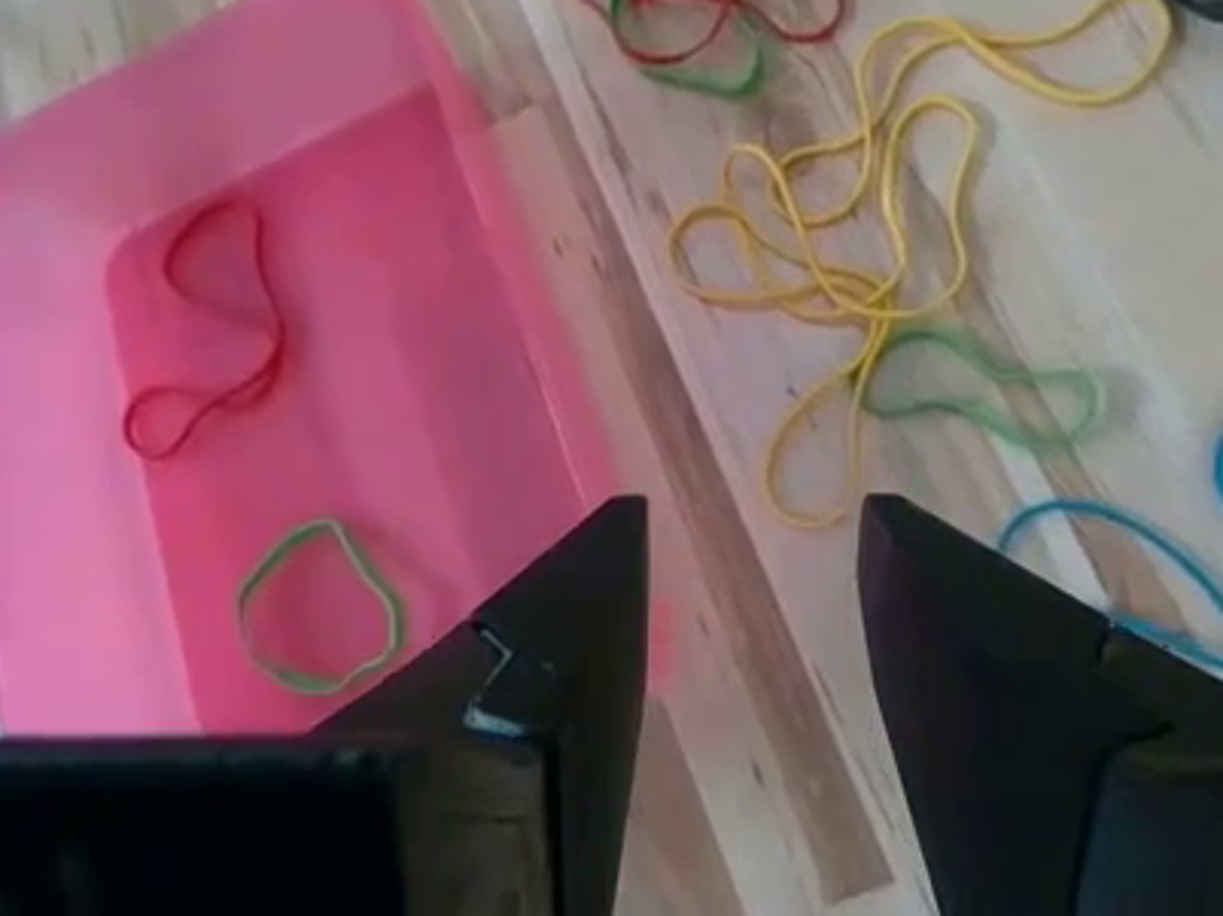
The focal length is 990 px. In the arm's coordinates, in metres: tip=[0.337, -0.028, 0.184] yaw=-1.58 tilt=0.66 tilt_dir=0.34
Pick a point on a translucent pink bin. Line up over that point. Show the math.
Translucent pink bin: at (299, 111)
Going straight down, the gripper lands at: (889, 611)
Gap right in the picture ~ -0.207 m
Gap up in the picture ~ 0.185 m
Picture right, in the arm's axes = (cos(yaw), sin(yaw)) = (cos(-1.58), sin(-1.58)) = (-0.009, -1.000)
Picture up, in the arm's axes = (-sin(yaw), cos(yaw)) = (1.000, -0.009)
Move = gap right * picture right + gap up * picture up = -0.207 * (-0.009, -1.000) + 0.185 * (1.000, -0.009) = (0.187, 0.205) m
Goal = tip + move = (0.337, -0.028) + (0.187, 0.205) = (0.524, 0.177) m
Length of the move = sqrt(0.187**2 + 0.205**2) = 0.277 m
Lined up before the move (within 0.02 m)? 0.277 >= 0.02, so no
